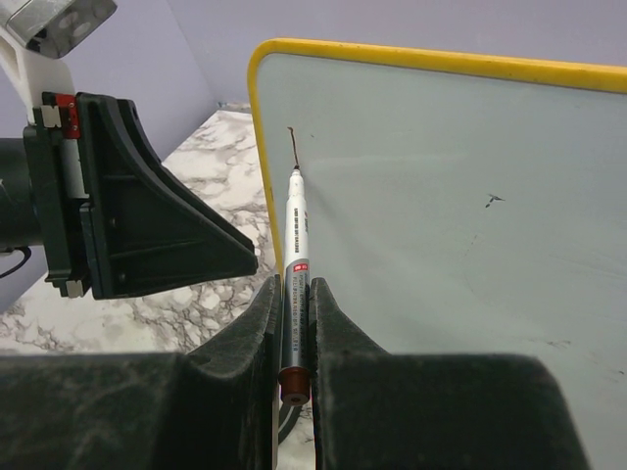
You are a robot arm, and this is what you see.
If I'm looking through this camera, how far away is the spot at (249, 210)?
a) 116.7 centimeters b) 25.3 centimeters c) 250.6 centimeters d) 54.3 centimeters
d
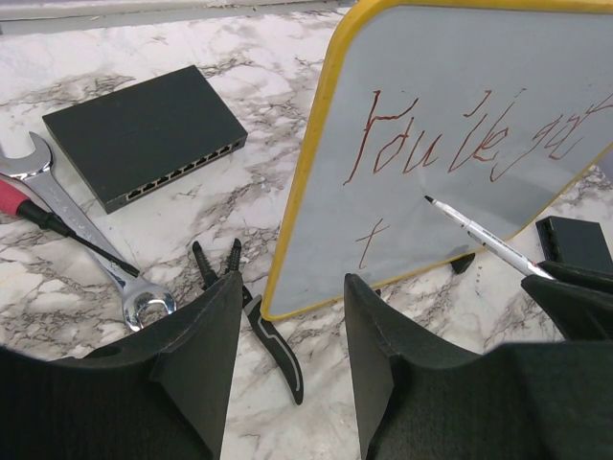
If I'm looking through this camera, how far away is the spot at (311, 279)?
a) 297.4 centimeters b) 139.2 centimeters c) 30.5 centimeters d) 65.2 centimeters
c
